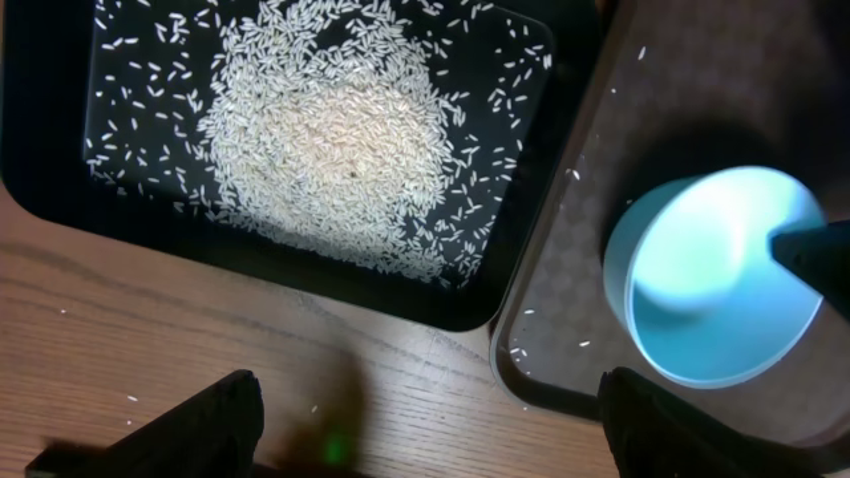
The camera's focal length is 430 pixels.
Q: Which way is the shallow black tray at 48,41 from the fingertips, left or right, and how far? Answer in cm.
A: My estimate is 19.4 cm to the left.
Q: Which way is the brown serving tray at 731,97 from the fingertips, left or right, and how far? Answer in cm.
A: My estimate is 17.7 cm to the right.
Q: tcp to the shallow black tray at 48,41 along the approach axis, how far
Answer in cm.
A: Looks like 17.0 cm.
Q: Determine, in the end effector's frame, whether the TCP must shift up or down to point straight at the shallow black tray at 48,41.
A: The gripper should go up.
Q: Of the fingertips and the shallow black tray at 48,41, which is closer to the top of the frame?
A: The shallow black tray at 48,41 is nearer the top of the frame than the fingertips.
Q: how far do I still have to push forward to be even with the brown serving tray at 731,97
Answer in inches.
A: The brown serving tray at 731,97 is 7.5 in ahead.
